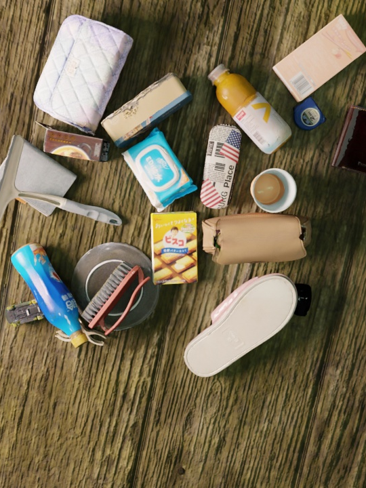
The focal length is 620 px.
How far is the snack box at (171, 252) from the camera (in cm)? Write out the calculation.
Edges: (173, 212), (175, 284)
Actual span ≈ 14.1 cm
Span in pixels = √((175 - 173)² + (284 - 212)²) = 72 px
Distance = focal length · actual span / span in pixels = 620 · 14.1 / 72 = 121.4 cm
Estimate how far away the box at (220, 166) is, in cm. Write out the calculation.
Edges: (226, 124), (214, 209)
Actual span ≈ 16.4 cm
Span in pixels = √((226 - 214)² + (209 - 124)²) = 86 px
Distance = focal length · actual span / span in pixels = 620 · 16.4 / 86 = 118.2 cm
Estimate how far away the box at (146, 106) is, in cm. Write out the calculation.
Edges: (110, 136), (183, 83)
Actual span ≈ 16.8 cm
Span in pixels = √((183 - 110)² + (136 - 83)²) = 90 px
Distance = focal length · actual span / span in pixels = 620 · 16.8 / 90 = 115.7 cm
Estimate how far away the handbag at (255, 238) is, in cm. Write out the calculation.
Edges: (202, 241), (308, 235)
Actual span ≈ 19.8 cm
Span in pixels = √((308 - 202)² + (241 - 235)²) = 106 px
Distance = focal length · actual span / span in pixels = 620 · 19.8 / 106 = 115.8 cm
